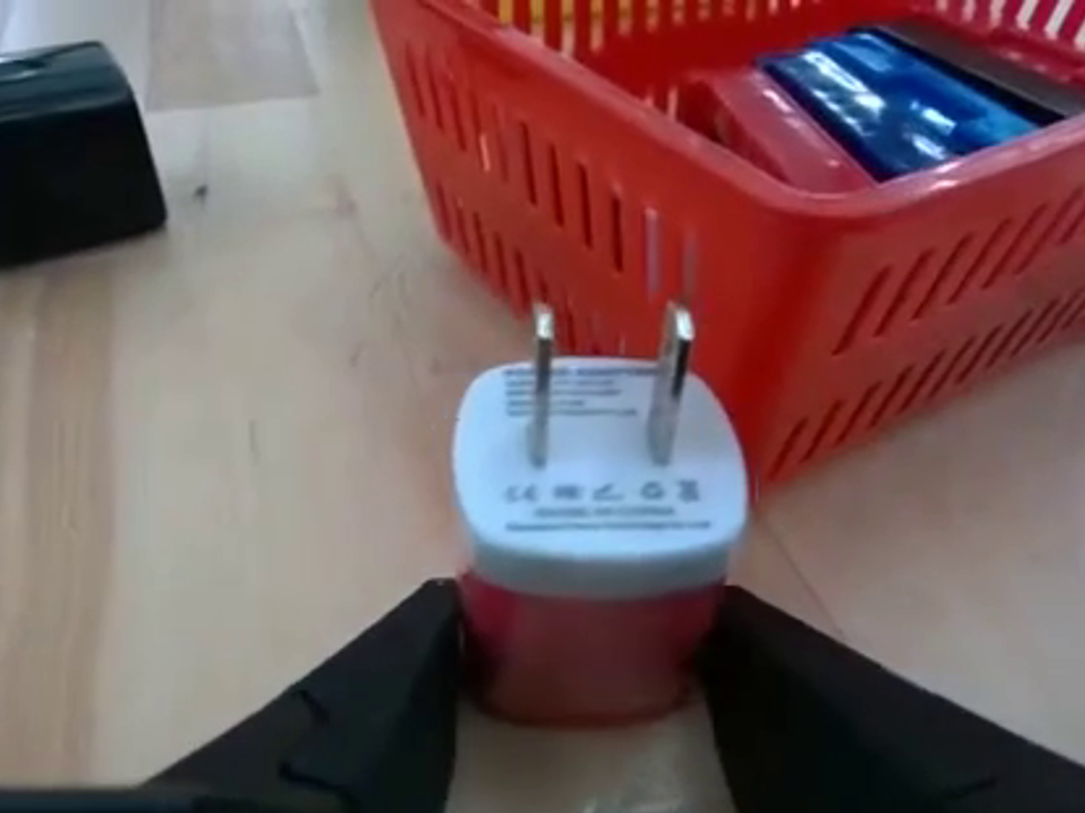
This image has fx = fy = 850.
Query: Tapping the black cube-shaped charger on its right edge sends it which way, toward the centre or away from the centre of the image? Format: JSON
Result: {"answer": "away from the centre"}
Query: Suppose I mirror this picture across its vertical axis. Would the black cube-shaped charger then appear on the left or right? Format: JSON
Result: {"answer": "right"}
